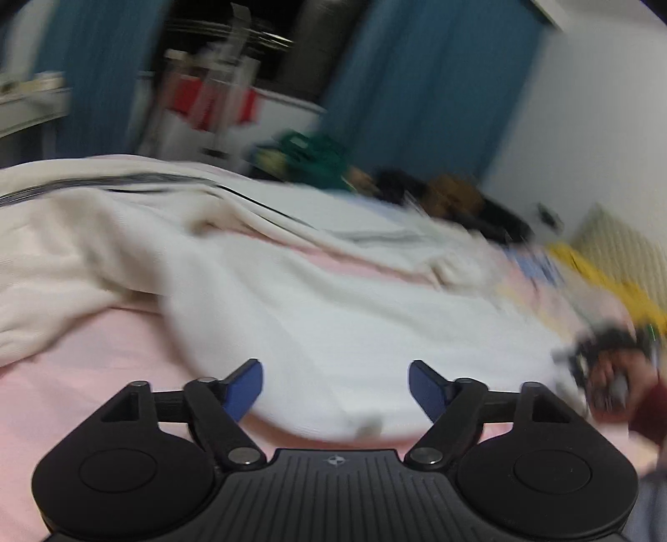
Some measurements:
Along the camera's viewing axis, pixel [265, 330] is 22.0cm out.
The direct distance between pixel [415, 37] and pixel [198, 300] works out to 207.4cm.
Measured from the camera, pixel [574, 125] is 143.9cm away.
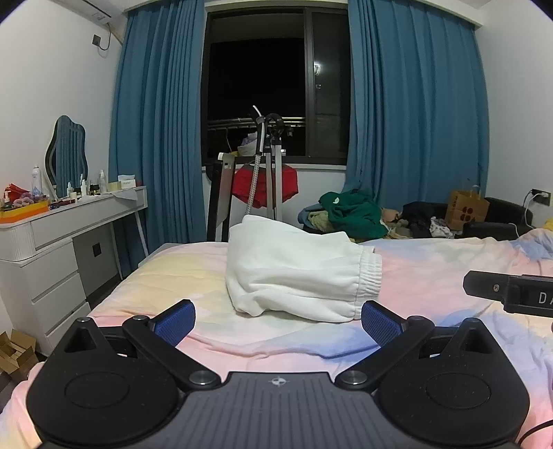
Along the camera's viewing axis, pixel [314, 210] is 173.1cm out.
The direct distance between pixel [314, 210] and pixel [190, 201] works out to 94.4cm.
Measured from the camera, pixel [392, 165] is 179.0cm away.
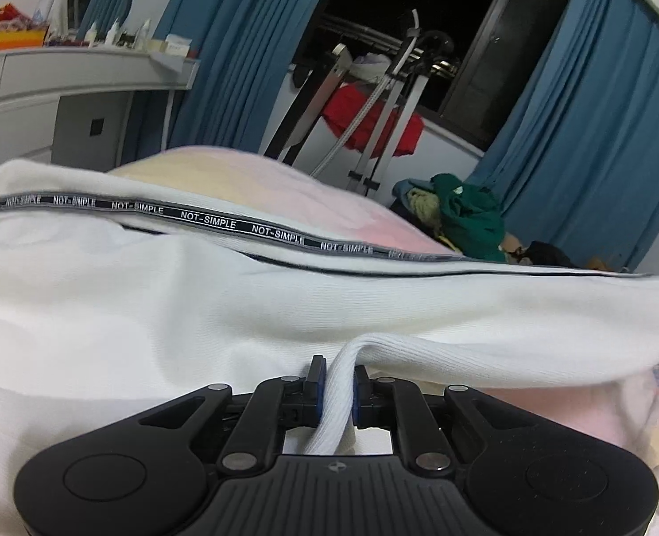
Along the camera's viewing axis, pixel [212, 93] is 151.4cm out.
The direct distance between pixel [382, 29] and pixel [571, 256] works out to 179.7cm.
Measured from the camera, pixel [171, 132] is 161.0cm away.
